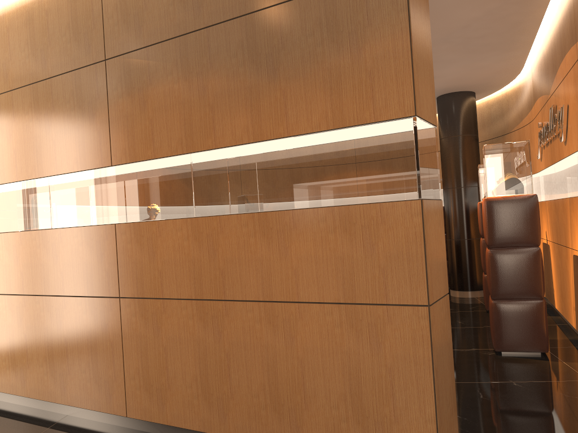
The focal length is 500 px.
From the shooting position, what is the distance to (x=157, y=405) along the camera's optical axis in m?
3.32

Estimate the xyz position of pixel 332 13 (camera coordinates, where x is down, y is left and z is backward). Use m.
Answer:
(-1.07, -0.23, -2.63)

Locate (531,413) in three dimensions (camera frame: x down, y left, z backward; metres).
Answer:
(1.32, -1.62, -3.34)

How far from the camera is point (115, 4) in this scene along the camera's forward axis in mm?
3438

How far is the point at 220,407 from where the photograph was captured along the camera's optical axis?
3052 mm

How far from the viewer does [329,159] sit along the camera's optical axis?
2656 millimetres

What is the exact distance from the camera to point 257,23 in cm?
286

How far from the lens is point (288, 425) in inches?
111

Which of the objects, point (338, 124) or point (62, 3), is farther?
point (62, 3)

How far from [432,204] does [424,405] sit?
3.23ft

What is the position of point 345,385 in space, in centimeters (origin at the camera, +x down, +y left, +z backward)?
(89, -30, -263)

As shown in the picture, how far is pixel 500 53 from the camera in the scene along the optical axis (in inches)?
245

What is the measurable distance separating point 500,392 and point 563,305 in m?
2.51

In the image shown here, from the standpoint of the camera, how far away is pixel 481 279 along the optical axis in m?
8.00

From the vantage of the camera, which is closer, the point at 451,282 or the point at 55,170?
the point at 55,170

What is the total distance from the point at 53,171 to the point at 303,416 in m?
2.59

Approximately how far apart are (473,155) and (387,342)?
6259mm

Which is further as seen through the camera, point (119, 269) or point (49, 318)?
point (49, 318)

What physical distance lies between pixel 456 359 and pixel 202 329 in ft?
8.82

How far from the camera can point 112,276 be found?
3.51 m

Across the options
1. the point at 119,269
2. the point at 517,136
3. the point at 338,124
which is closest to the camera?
the point at 338,124

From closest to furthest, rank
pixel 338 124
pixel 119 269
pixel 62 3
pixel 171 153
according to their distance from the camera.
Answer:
pixel 338 124, pixel 171 153, pixel 119 269, pixel 62 3

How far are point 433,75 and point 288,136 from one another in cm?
86
